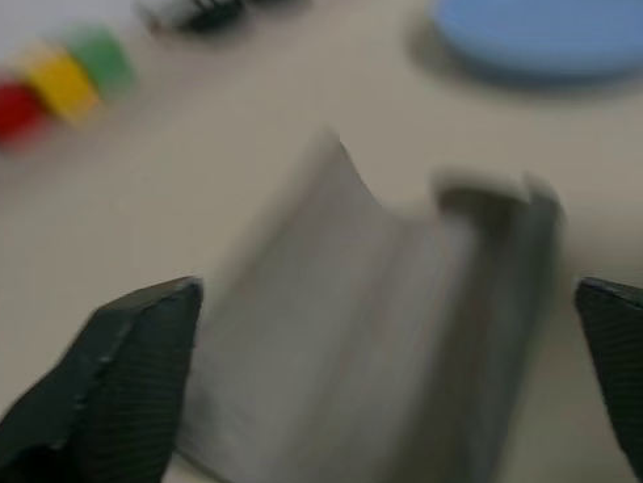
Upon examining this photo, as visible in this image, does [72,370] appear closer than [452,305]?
Yes

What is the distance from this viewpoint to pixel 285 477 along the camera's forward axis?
17.6cm

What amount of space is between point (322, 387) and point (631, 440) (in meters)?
0.133

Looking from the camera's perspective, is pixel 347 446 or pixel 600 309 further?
pixel 347 446

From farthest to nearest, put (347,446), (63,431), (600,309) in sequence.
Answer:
(347,446), (600,309), (63,431)

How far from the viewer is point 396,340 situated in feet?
0.698

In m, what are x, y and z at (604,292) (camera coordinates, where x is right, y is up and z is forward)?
(0.050, -0.009, 0.090)

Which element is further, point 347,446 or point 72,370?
point 347,446

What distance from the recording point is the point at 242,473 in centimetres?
18.0

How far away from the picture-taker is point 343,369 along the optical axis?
0.208 metres

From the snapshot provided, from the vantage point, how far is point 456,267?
23.5 centimetres

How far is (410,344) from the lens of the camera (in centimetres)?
20.9

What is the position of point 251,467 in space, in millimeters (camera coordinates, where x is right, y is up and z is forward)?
(-25, -80, 181)

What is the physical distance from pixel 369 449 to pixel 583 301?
10.6 centimetres

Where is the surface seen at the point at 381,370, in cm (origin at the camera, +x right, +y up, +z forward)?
(2.4, -5.1, 20.3)

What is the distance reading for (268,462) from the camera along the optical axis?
7.16 inches

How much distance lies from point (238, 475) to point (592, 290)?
13.7 cm

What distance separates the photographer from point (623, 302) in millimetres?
83

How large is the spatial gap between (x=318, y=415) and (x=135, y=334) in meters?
0.134

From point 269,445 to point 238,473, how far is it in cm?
1.4

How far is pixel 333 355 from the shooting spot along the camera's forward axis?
0.701 ft

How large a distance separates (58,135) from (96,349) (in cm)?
42.2

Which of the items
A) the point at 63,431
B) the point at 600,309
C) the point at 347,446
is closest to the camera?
the point at 63,431
